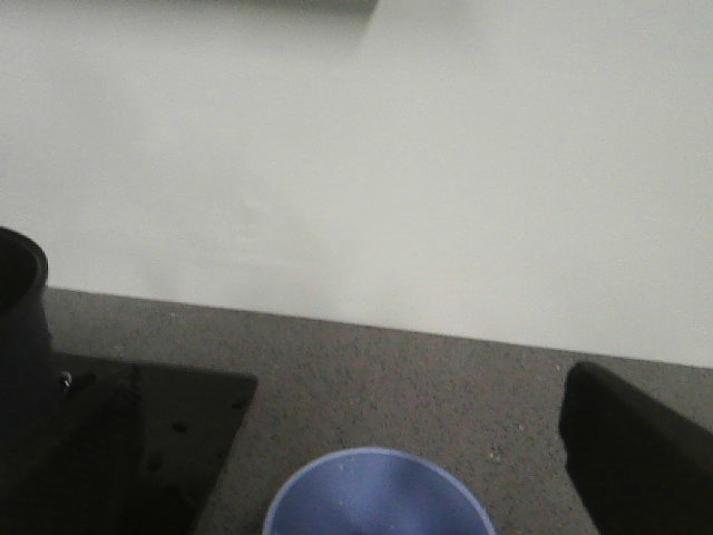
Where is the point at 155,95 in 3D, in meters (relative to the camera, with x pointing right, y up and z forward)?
(-0.173, 0.135, 0.463)

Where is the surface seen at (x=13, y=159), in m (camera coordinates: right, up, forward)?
(-0.313, 0.086, 0.496)

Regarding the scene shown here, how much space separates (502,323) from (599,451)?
442mm

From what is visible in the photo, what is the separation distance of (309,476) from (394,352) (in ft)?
0.847

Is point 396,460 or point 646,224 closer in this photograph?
point 396,460

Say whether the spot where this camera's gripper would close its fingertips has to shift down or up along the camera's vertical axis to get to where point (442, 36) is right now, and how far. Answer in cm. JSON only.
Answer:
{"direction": "up", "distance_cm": 20.4}

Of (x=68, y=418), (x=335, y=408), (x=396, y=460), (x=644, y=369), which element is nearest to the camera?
(x=68, y=418)

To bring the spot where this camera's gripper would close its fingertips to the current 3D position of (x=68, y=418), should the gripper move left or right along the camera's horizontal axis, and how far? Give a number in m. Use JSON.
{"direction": "left", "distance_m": 0.048}

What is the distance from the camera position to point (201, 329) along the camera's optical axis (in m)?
0.501

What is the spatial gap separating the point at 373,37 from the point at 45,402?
0.337 metres

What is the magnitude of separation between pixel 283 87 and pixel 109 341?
0.264 metres

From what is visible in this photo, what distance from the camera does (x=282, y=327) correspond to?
513 mm

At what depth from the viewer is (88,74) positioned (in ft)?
1.510

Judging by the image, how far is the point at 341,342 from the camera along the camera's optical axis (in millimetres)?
495

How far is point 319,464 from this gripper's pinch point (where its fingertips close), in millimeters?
136

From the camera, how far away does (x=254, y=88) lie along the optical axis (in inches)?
17.93

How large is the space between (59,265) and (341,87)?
1.075ft

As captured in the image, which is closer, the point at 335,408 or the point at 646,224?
the point at 335,408

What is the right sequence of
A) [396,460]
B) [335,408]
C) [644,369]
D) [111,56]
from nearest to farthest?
[396,460] → [335,408] → [111,56] → [644,369]

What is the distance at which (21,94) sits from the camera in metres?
0.471

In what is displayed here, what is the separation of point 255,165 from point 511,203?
22.9cm

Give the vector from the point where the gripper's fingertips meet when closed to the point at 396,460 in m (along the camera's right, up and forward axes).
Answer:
(0.015, -0.059, 0.125)

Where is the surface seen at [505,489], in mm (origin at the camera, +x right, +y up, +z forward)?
(94, -153, 360)

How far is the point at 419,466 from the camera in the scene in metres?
0.240

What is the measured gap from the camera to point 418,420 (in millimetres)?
414

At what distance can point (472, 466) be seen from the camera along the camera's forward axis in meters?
0.376
